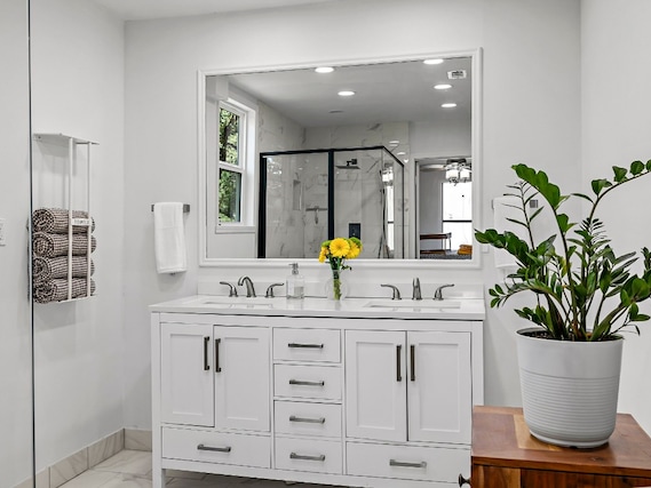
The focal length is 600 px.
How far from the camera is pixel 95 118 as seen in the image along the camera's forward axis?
3.21m

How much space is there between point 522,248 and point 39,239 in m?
2.12

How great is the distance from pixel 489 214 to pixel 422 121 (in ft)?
1.89

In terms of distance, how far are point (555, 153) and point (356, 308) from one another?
3.99 ft

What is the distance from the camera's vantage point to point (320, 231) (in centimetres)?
317

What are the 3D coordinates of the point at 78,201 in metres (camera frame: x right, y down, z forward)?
(-1.25, -0.21, 3.05)

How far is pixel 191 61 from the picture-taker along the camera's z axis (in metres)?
3.34

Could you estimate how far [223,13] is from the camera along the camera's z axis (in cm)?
329

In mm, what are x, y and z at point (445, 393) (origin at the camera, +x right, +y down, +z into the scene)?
(500, 623, 2490)

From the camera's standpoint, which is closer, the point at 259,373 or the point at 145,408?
the point at 259,373

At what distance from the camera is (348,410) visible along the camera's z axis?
2.59 metres

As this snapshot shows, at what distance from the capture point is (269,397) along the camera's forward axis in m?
2.67

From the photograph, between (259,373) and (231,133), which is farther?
(231,133)

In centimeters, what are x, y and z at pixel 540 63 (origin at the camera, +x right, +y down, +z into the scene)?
(104, -87, 289)

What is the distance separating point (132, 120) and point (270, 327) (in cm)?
157

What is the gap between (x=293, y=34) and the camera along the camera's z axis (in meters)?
3.21

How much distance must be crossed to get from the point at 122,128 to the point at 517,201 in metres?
2.20

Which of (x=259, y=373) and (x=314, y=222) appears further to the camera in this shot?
(x=314, y=222)

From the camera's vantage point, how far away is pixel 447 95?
9.86 feet

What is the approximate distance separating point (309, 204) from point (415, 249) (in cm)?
61

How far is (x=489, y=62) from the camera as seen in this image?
295 centimetres
